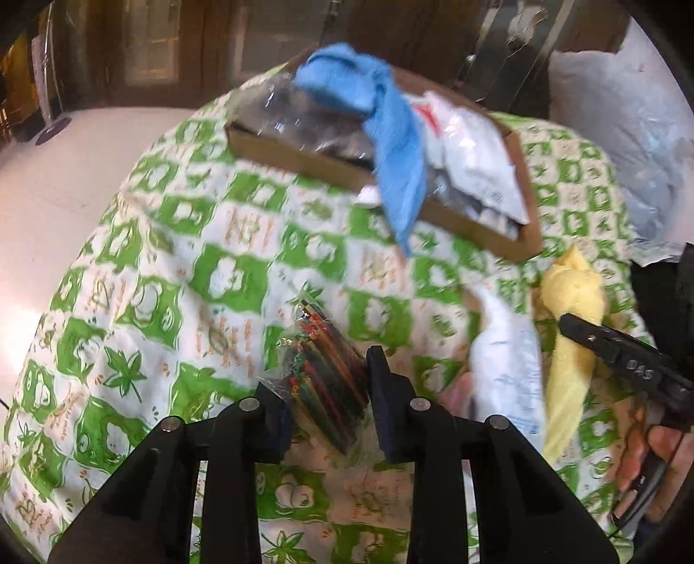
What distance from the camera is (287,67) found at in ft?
0.704

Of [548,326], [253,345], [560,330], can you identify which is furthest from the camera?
[548,326]

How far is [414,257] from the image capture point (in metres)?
0.195

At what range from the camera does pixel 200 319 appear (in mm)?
122

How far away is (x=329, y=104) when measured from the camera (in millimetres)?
179

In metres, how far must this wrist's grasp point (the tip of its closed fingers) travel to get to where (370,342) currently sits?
0.033

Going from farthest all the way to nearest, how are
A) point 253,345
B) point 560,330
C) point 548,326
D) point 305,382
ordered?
point 548,326, point 560,330, point 253,345, point 305,382

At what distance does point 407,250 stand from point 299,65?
0.260 m

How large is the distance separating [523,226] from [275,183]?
0.251m

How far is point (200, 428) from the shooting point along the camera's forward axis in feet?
0.218

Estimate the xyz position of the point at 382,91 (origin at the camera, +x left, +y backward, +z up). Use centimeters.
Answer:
(-3.5, -16.5, 15.0)

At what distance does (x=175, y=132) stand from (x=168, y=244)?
166 millimetres

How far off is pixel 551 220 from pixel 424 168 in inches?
9.04

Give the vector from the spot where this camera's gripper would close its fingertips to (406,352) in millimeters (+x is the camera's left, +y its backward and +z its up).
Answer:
(-44, -29, -8)

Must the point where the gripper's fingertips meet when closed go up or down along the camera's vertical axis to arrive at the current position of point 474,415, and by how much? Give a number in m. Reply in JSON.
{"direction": "down", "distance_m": 0.039}

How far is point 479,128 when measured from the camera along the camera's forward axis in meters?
0.224

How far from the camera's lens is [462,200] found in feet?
0.706

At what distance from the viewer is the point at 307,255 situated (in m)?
0.170

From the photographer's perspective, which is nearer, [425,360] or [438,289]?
[425,360]

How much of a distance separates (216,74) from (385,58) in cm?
75.4

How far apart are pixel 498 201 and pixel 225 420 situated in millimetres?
265

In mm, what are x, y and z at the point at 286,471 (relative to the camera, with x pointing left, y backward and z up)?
(25, -108, -94)

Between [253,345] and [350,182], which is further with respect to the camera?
[350,182]

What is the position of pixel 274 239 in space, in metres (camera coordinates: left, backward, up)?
(0.040, -0.168, 0.029)

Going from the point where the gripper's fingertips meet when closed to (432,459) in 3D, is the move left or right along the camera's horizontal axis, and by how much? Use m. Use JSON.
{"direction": "right", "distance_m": 0.024}

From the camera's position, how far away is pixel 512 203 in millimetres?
219

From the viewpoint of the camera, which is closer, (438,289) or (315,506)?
(315,506)
